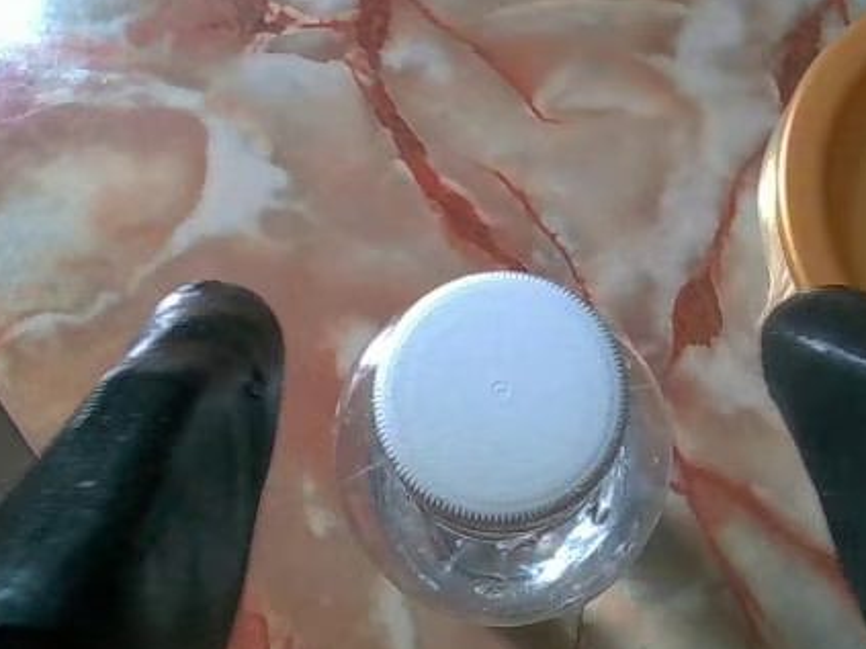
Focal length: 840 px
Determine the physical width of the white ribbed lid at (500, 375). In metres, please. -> Approximately 0.027 m.
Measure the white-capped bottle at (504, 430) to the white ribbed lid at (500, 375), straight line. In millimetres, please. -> That's roughly 6 mm.
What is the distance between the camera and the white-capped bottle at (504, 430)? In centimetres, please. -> I'd estimate 8.8 cm.
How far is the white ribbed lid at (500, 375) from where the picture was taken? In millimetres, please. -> I'd say 90 mm.
